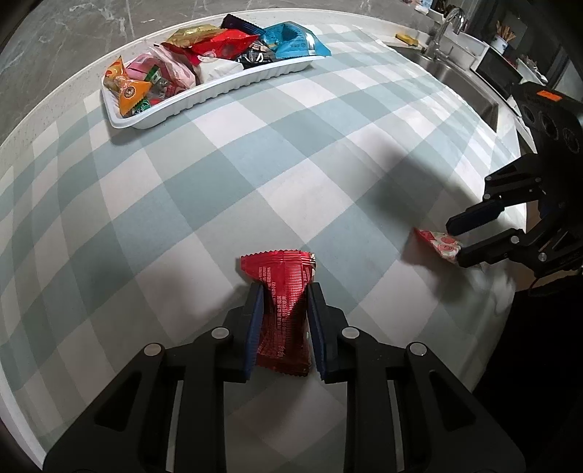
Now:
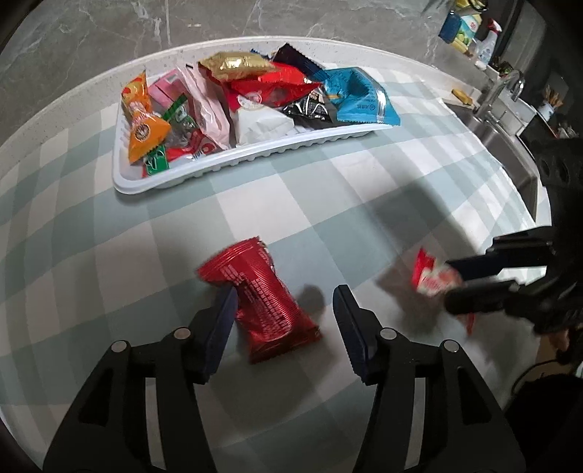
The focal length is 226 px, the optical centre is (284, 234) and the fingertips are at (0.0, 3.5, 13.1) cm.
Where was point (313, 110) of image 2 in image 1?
[257, 58]
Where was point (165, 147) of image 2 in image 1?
[148, 100]
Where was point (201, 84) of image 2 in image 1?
[168, 54]
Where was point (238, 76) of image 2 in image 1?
[196, 40]
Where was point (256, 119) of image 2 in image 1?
[214, 67]
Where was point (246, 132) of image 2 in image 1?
[208, 78]
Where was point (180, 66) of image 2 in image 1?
[150, 45]
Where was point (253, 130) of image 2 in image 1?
[213, 75]
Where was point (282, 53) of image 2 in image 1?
[226, 21]
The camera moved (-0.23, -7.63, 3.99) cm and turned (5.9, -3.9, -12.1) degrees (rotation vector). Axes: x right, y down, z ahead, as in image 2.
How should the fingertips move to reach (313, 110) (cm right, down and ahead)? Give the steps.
Match in image 1: (257, 58)
Lens distortion: too large to triangulate
Depth by eye ≈ 20.0 cm
Right of the camera ≈ 2.9 cm
Down from the camera ≈ -12.4 cm
From the fingertips = (right, down, depth) − fingertips = (2.9, -12.4, 20.0) − (0.0, 3.5, 13.1) = (2.9, -15.9, 6.9) cm
Between the fingers? no
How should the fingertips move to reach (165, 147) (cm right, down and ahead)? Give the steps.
Match in image 1: (148, 100)
Lens distortion: too large to triangulate
Depth by eye ≈ 15.5 cm
Right of the camera ≈ -9.6 cm
Down from the camera ≈ -7.1 cm
From the fingertips = (right, down, depth) − fingertips = (-9.6, -7.1, 15.5) − (0.0, 3.5, 13.1) = (-9.6, -10.6, 2.4) cm
Between the fingers? no
